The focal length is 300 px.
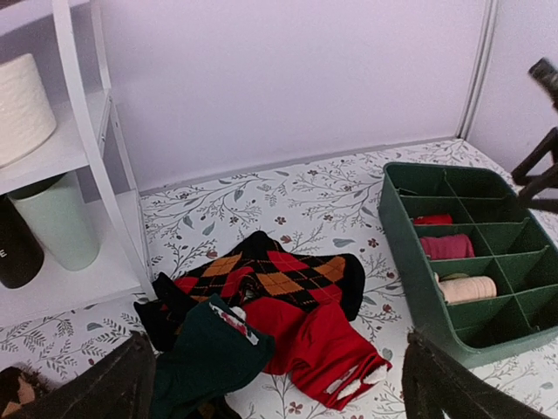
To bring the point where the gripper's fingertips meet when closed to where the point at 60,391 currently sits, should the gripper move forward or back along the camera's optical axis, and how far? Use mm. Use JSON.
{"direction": "back", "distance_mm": 41}

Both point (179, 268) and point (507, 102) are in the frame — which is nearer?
point (179, 268)

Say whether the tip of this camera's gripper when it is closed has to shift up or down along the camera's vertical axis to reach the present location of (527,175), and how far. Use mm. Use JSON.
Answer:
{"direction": "up", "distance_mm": 85}

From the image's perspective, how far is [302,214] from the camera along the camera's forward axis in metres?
0.464

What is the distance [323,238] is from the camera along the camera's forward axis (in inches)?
16.71

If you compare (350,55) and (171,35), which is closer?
(171,35)

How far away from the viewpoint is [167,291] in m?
0.311

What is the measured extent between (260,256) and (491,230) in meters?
0.331

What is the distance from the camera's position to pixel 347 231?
43.5 cm

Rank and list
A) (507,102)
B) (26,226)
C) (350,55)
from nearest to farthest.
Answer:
(26,226) < (350,55) < (507,102)

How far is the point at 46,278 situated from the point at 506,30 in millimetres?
1077

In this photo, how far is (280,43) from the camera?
0.455m

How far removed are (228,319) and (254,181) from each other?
0.979 feet

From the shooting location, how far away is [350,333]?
0.971ft

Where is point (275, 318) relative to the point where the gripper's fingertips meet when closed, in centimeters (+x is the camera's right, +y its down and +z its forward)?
(-0.1, 6.9, 20.9)

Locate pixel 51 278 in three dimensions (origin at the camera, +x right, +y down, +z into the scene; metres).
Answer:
(-0.299, 0.097, 0.309)

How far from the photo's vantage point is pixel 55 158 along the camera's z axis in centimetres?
20.2

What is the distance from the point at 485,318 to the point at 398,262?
0.138 meters

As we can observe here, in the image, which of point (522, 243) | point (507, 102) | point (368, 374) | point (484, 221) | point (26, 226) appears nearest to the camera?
point (368, 374)

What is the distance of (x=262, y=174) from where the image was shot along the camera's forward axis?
21.70 inches

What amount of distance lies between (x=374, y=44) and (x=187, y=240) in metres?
0.501

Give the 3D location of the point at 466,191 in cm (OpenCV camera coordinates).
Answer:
(32.7, -2.3, 44.1)

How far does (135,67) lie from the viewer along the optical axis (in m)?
0.392

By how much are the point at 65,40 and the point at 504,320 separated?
500 millimetres

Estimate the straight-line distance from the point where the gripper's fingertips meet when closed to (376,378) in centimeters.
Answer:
20.6

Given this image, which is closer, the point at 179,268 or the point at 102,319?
the point at 102,319

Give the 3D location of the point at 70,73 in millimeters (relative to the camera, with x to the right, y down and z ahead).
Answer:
(-147, -94, 163)
